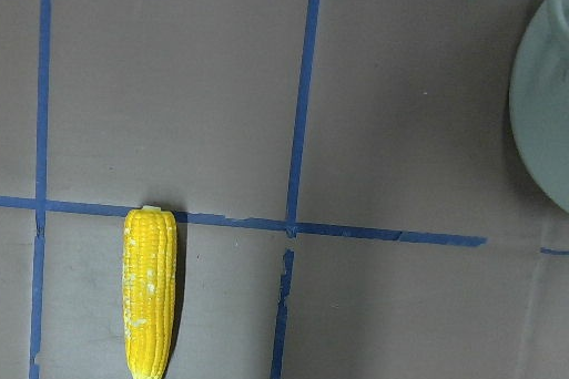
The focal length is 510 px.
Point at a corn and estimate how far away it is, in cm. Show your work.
Location: (151, 229)
Edge pixels: (123, 303), (173, 304)
Size in pixels = √((173 - 123)² + (304 - 303)²) = 50 px
Real size ≈ 4.6 cm
Distance from the camera = focal length · real size / size in pixels = 510 · 4.6 / 50 = 46.9 cm
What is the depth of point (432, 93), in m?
0.46
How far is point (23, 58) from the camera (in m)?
0.47
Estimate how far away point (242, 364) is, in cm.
50.7
